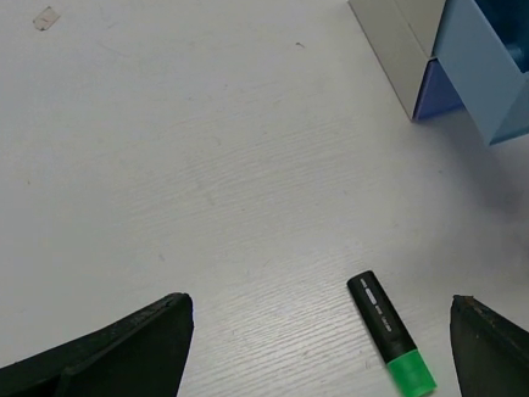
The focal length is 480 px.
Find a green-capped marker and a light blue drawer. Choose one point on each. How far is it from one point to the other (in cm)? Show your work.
Green-capped marker: at (397, 350), depth ~ 36.2 cm
Light blue drawer: at (524, 52), depth ~ 37.9 cm
Difference in the image plane ~ 25.5 cm
Depth difference = 37.9 - 36.2 = 1.7 cm
Straight-line distance = sqrt(difference in the image plane**2 + depth difference**2) = sqrt(25.5**2 + 1.7**2) = 25.6 cm
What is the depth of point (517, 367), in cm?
9.3
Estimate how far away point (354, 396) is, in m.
0.363
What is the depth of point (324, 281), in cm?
39.7
